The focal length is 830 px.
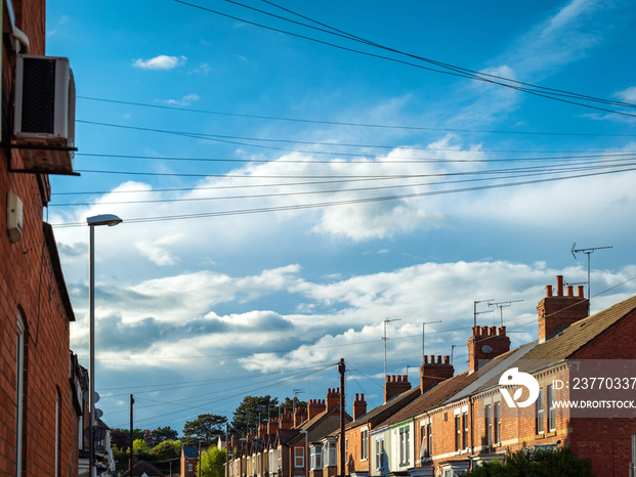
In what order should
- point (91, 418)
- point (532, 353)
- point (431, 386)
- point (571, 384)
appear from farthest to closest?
point (431, 386)
point (532, 353)
point (571, 384)
point (91, 418)

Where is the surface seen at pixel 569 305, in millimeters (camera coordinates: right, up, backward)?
(11170, -2974, -36739)

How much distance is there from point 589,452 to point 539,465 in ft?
6.68

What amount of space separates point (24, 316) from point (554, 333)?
31962 millimetres

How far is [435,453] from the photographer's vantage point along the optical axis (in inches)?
1600

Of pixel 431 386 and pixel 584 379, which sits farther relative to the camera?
pixel 431 386

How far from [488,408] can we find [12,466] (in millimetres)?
29094

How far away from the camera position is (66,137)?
5.56 m

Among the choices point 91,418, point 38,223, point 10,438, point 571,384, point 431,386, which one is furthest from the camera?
point 431,386

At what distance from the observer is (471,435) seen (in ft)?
117

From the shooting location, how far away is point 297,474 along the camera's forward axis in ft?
241

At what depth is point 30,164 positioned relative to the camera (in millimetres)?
6449

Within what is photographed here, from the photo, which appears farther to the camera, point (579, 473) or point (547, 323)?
point (547, 323)

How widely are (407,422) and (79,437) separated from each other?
2040cm

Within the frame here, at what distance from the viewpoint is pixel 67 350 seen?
14.3 m

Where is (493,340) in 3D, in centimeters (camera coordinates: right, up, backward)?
(919, -535, -4349)

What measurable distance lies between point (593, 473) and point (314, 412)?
176 feet

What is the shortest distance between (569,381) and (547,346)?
6562 millimetres

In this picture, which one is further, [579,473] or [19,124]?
[579,473]

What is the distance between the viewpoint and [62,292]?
39.8 ft

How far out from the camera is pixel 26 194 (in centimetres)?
753

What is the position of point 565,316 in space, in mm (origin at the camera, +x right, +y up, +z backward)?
(10998, -3476, -36770)

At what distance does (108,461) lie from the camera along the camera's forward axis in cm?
4170
